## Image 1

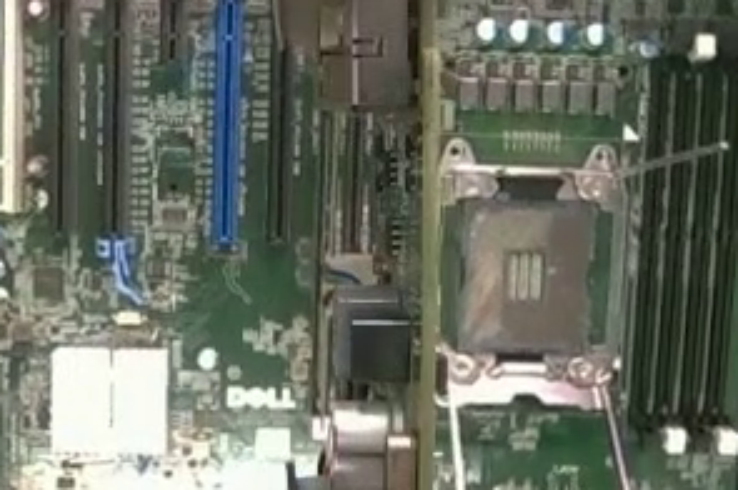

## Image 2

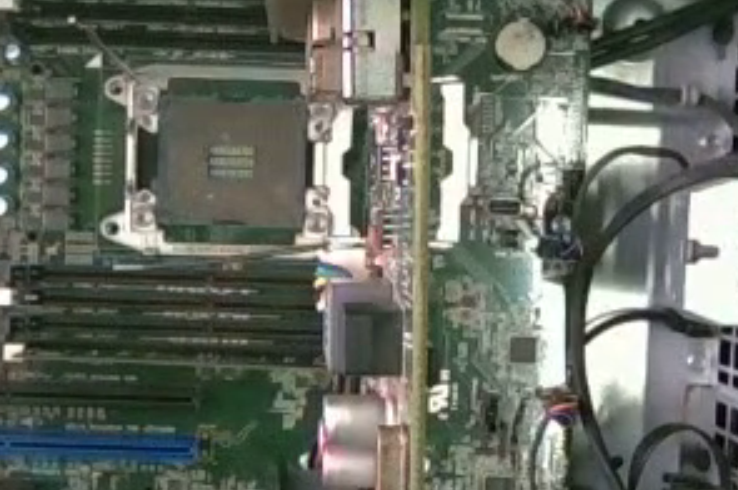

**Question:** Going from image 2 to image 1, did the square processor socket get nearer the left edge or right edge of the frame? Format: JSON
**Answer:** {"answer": "right edge"}

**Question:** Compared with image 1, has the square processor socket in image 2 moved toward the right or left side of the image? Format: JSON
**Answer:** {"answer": "left"}

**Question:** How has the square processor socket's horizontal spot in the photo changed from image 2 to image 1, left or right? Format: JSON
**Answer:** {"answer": "right"}

